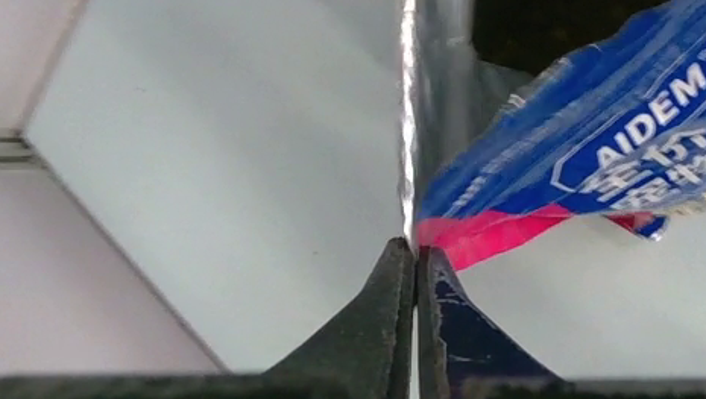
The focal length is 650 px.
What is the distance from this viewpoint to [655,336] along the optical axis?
412mm

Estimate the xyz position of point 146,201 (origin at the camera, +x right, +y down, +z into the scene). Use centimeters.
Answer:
(-18.8, 0.1, 62.9)

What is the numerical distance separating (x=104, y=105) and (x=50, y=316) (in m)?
0.199

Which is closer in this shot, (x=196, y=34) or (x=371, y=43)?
(x=371, y=43)

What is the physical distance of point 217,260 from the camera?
1.941 ft

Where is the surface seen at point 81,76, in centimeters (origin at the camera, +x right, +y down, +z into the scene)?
(-26.1, -12.0, 66.3)

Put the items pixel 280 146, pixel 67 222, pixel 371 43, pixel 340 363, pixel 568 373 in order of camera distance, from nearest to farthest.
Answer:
1. pixel 340 363
2. pixel 568 373
3. pixel 371 43
4. pixel 280 146
5. pixel 67 222

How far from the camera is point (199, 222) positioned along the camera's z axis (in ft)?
1.965

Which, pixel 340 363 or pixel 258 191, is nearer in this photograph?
pixel 340 363

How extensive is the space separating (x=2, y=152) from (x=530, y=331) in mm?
569

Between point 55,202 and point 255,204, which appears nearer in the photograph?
point 255,204

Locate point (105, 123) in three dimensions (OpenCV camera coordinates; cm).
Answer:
(-23.3, -7.3, 64.9)

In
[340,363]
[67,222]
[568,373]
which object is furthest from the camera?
[67,222]

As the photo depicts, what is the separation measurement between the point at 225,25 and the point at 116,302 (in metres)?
0.282

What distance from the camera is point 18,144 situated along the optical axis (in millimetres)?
721

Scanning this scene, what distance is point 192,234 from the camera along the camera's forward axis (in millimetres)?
604

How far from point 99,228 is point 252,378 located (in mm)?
672

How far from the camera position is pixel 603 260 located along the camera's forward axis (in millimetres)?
425

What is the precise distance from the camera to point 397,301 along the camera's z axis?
106mm

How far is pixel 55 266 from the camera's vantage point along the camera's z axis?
65.0 cm

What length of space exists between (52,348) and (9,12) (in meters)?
0.309

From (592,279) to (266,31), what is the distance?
0.326 m

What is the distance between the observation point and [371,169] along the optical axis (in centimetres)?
50.8
